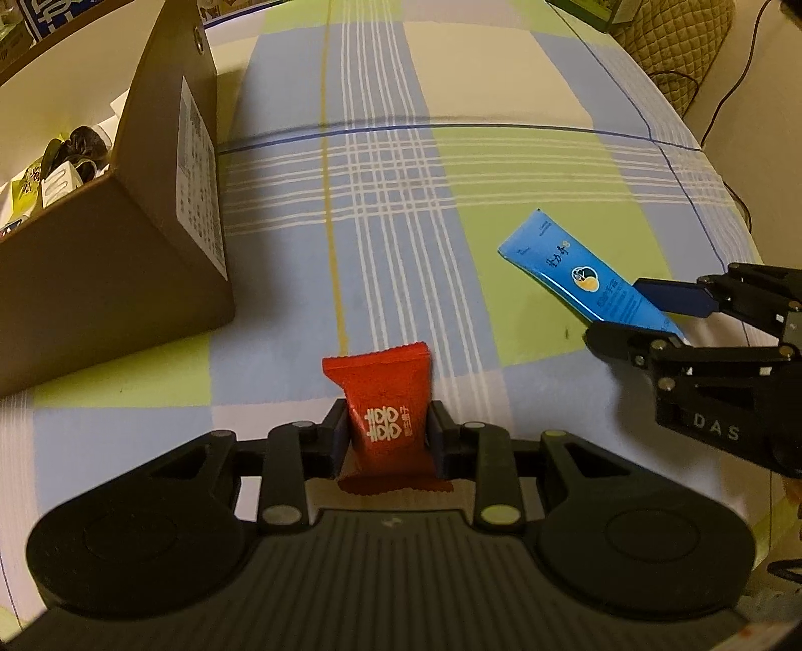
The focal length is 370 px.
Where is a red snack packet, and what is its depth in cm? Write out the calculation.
Location: (385, 385)
Endpoints: (372, 352), (396, 489)
Size in the image = √((396 − 372)² + (489 − 352)²) = 139 px
True size ≈ 5.9 cm
Depth = focal length × true size ÷ size in the image = 370 × 5.9 ÷ 139 = 15.7 cm
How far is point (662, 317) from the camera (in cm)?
17.6
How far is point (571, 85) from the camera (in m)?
0.274
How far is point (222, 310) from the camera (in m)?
0.171
